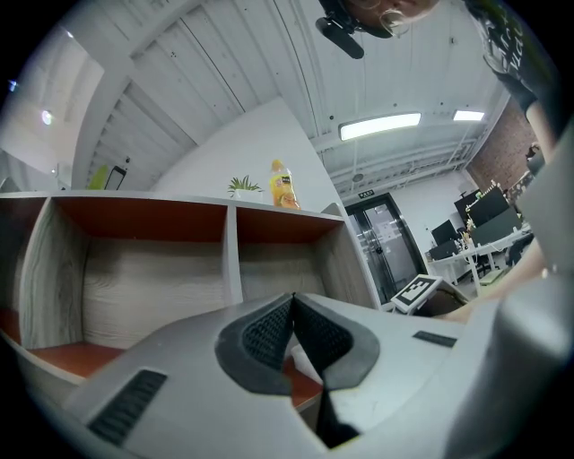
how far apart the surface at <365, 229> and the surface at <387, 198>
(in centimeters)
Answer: 101.3 centimeters
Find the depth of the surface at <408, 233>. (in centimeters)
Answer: 250.2 centimeters
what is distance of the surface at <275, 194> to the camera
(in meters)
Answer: 0.301 meters
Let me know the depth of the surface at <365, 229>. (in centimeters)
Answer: 293.6 centimeters
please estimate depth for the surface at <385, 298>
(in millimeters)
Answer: 2348 millimeters
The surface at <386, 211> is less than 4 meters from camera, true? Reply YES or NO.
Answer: YES
